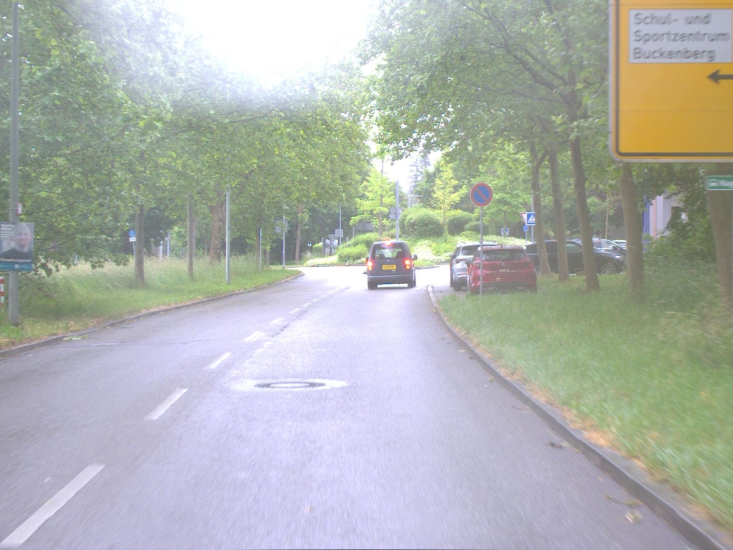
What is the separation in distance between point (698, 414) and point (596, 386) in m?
3.65

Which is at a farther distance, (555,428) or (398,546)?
(555,428)

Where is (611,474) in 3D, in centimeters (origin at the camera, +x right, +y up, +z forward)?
(165, -133, 1055)

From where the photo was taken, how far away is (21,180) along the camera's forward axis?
3017 cm

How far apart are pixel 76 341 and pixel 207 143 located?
25397 mm

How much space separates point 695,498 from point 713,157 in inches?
270

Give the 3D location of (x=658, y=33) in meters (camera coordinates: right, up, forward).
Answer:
(2.80, 2.30, 15.08)

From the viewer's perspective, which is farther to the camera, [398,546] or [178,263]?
[178,263]

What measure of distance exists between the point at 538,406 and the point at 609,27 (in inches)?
146

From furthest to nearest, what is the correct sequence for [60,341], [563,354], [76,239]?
[76,239] > [60,341] > [563,354]

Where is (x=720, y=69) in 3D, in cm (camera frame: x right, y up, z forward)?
(340, 196, 1509)

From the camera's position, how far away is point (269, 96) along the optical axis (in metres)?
51.2

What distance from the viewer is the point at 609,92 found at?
50.1ft

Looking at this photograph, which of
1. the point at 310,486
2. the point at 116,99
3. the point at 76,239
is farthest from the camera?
the point at 76,239

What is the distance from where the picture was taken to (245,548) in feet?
25.9

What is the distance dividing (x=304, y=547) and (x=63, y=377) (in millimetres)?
11276

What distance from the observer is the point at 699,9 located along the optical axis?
49.6 ft

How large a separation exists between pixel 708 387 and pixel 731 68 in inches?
135

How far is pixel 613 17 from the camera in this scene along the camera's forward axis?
15.1m

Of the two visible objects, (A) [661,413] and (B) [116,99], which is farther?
(B) [116,99]

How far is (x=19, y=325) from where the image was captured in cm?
2664

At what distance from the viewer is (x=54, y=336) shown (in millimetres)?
26547

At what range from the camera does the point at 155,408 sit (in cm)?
1513
